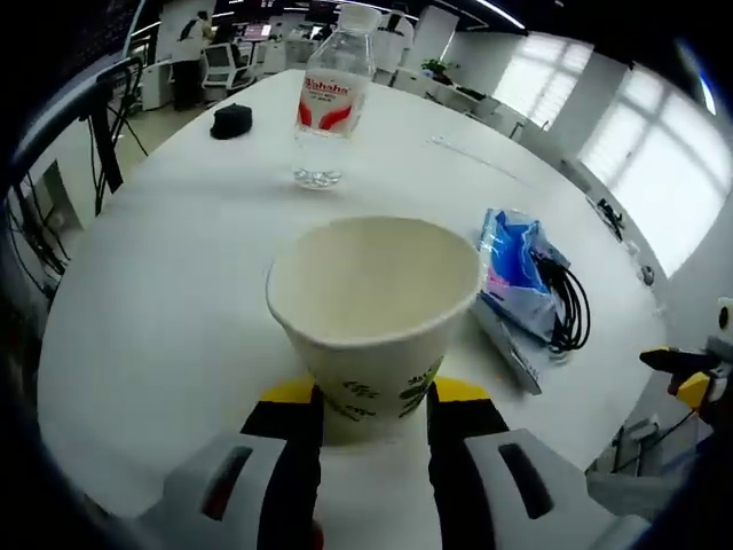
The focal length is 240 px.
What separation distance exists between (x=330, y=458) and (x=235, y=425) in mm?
54

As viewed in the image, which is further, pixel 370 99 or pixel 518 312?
pixel 370 99

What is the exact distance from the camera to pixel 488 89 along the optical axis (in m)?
3.350

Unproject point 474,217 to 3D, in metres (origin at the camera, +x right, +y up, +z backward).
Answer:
(0.127, 0.072, -0.283)

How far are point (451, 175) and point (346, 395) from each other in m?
0.354

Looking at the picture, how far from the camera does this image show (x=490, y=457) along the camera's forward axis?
0.151ft

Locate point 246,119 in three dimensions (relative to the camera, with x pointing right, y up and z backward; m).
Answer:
(-0.176, 0.212, -0.250)

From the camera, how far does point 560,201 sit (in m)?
0.564

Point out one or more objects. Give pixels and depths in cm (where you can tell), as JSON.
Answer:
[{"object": "blue packet", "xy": [515, 269], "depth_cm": 19.5}, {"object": "clear water bottle", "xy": [332, 97]}, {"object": "white table", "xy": [160, 298]}, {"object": "black coiled cable", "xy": [569, 304]}, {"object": "paper cup", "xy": [372, 316]}]

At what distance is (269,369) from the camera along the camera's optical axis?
0.396 feet

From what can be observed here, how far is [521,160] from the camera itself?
670 millimetres

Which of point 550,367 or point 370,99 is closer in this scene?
point 550,367

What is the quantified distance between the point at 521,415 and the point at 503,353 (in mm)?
58

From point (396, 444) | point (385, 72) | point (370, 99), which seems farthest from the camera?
point (385, 72)

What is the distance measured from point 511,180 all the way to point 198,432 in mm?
623

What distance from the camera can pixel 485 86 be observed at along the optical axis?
134.23 inches

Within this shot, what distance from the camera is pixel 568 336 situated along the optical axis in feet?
0.624

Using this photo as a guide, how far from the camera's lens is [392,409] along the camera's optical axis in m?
0.081
